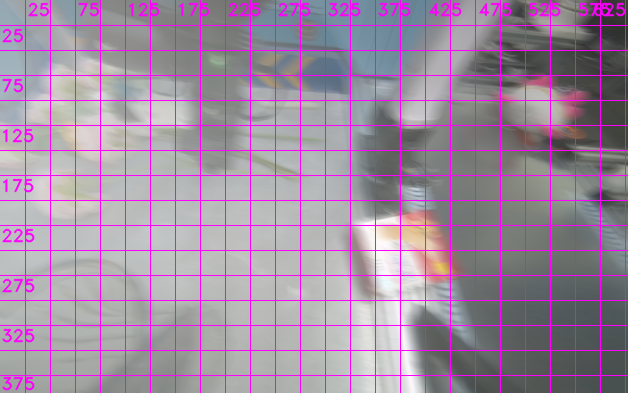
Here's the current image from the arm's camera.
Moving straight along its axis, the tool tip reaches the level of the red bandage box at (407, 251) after 197 millimetres.
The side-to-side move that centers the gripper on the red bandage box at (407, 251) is 157 millimetres to the right.
